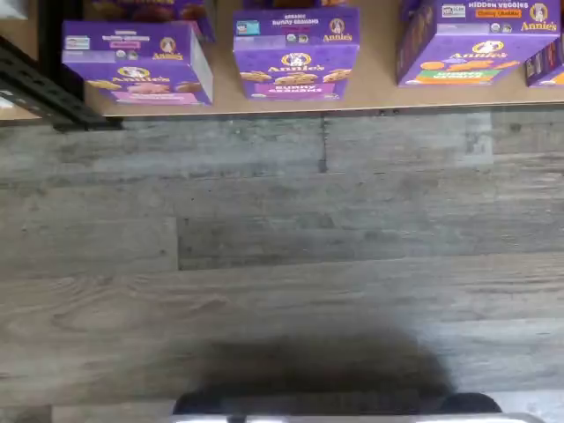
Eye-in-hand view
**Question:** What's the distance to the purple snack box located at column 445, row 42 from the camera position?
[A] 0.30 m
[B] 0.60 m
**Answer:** [B]

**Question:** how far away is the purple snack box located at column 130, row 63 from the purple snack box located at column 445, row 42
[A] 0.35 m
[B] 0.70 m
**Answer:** [A]

